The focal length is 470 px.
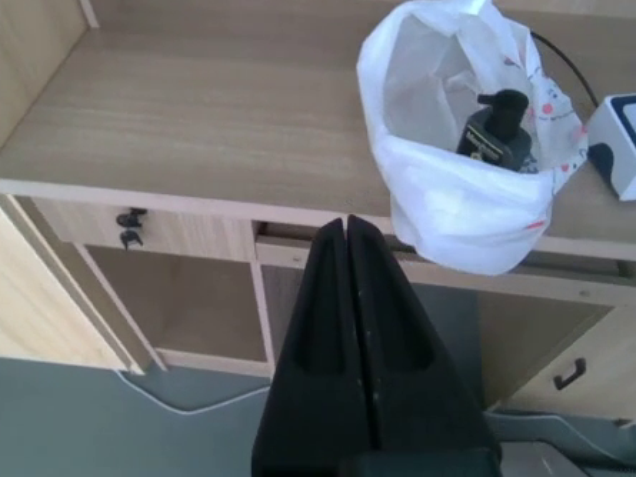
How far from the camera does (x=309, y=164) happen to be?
0.587 meters

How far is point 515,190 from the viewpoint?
45.1cm

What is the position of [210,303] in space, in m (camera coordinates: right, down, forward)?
(-0.256, 0.156, 1.134)

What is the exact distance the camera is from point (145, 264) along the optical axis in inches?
37.51

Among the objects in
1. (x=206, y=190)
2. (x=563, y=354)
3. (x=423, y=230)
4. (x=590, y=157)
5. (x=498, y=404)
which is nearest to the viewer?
(x=423, y=230)

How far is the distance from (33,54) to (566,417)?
1260mm

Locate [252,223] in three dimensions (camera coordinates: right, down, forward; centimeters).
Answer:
(-8.3, -1.8, 60.2)

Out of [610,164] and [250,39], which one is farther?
[250,39]

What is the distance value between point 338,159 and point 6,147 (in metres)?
0.416

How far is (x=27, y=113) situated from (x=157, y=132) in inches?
7.23

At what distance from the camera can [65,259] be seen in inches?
28.97

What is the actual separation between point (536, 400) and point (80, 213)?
923 millimetres

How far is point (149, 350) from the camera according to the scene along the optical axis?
1051mm

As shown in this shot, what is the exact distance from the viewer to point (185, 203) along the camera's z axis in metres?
0.553

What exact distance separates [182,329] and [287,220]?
25.17 inches

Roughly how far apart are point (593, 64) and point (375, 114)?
0.424 metres

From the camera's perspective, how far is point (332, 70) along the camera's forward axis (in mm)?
706

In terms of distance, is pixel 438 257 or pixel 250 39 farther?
pixel 250 39

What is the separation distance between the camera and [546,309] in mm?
864

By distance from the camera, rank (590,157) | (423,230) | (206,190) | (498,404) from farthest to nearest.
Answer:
(498,404)
(590,157)
(206,190)
(423,230)

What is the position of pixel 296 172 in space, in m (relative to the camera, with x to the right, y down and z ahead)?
(-0.026, -0.079, 0.579)

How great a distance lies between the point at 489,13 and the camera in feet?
1.830

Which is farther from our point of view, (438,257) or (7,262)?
(7,262)
